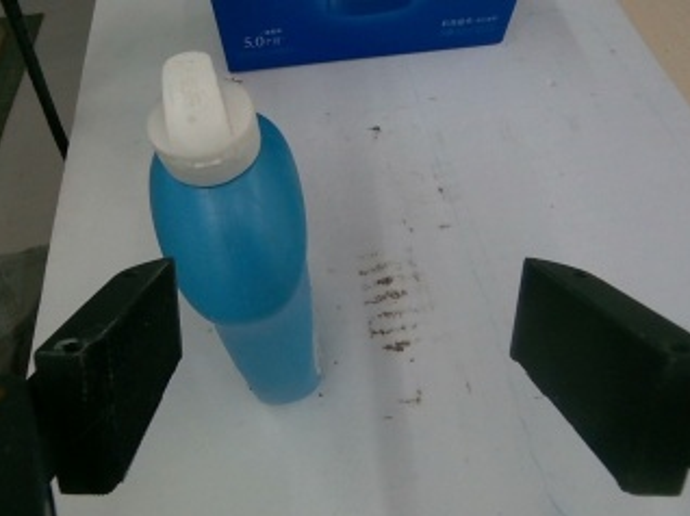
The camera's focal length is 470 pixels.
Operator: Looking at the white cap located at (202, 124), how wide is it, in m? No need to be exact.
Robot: 0.03 meters.
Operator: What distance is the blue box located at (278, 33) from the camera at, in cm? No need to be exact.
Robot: 39 centimeters.
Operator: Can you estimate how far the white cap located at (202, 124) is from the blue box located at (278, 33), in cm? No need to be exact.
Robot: 30 centimeters.
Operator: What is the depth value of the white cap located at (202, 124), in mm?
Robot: 132 millimeters.
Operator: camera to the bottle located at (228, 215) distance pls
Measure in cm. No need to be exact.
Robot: 15 centimeters.
